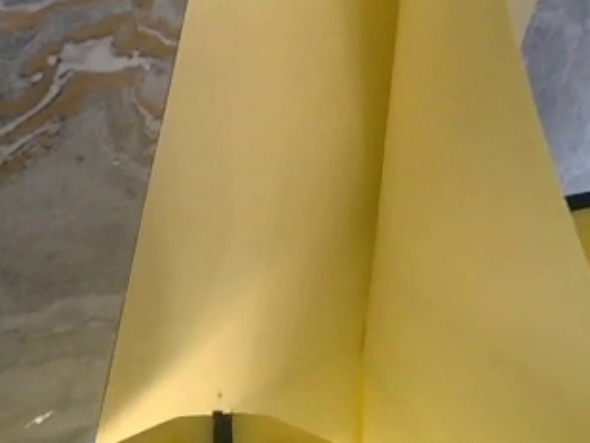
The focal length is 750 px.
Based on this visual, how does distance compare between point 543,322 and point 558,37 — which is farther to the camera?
point 558,37

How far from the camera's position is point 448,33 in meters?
0.10

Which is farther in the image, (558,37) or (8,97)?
(558,37)

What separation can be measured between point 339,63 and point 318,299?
3.9 cm

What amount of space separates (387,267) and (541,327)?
0.03 m

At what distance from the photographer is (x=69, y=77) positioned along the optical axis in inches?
2.71

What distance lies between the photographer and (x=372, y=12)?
10.1cm

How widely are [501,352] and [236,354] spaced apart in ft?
0.12

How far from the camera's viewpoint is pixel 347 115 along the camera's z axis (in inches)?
4.22

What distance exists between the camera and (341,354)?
0.427 ft

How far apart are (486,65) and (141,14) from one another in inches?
1.88

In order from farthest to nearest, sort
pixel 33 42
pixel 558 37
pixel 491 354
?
pixel 558 37 > pixel 491 354 > pixel 33 42

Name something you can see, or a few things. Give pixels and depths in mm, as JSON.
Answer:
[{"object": "yellow sheet", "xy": [297, 198], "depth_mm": 107}]

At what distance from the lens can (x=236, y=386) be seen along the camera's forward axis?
0.12 meters

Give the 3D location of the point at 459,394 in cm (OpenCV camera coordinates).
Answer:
(2.4, 2.6, 11.8)

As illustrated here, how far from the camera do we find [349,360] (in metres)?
0.13

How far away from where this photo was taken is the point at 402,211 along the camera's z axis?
0.12 m

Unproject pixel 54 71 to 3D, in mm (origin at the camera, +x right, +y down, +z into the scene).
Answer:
(-22, -14, 67)
